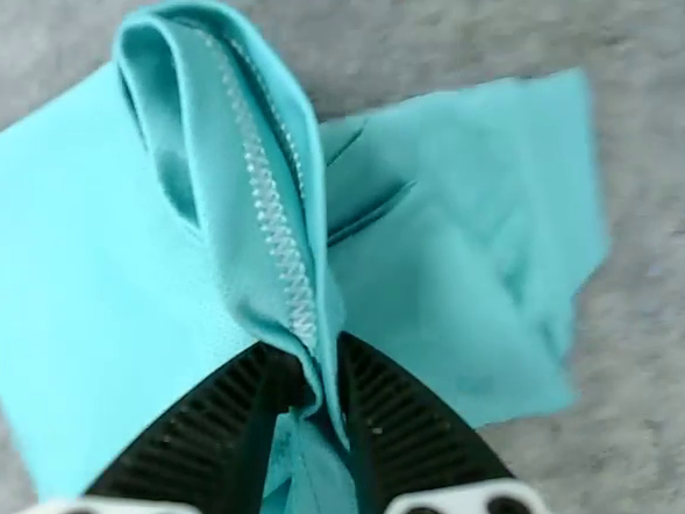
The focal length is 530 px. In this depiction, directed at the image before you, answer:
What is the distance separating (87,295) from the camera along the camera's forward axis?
166 mm

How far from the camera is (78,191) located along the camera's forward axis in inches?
6.31

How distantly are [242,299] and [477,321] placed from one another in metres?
0.084

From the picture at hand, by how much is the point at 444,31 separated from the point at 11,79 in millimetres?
137

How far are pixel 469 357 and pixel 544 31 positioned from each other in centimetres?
10.9

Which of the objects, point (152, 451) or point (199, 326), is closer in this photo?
point (152, 451)

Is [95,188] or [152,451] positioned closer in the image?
[152,451]

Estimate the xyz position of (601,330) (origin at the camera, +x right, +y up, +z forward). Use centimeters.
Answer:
(9.5, -2.7, 19.6)

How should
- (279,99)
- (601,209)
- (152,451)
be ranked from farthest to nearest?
(601,209)
(279,99)
(152,451)

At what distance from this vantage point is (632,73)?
179 millimetres

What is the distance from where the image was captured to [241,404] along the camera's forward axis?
101 mm

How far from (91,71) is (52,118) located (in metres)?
0.019

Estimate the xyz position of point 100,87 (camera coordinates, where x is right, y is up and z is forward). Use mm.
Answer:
(-72, 50, 156)

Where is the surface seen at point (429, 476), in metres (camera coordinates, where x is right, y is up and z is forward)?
(0.014, -0.034, 0.084)

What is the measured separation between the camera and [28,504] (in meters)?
0.189

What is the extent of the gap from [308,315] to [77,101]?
0.325ft

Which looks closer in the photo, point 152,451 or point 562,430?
point 152,451

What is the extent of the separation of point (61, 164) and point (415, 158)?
0.108 m

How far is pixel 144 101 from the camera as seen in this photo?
0.457 feet

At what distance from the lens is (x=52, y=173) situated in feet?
0.524

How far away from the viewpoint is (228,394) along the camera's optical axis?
0.103 m

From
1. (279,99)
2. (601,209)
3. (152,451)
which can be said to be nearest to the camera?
(152,451)

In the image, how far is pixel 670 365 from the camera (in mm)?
201
